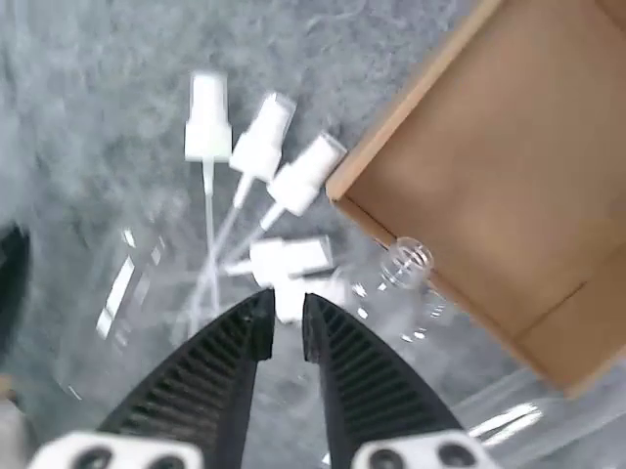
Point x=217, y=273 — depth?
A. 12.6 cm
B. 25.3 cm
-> B.
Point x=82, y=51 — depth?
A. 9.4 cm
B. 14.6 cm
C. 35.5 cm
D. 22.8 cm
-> D.
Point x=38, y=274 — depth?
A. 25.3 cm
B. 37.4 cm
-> A.
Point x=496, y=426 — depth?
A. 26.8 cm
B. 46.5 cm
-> A.
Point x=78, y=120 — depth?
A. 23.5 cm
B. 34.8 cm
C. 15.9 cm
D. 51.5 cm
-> A.
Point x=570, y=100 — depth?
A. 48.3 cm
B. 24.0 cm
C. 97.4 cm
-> B.
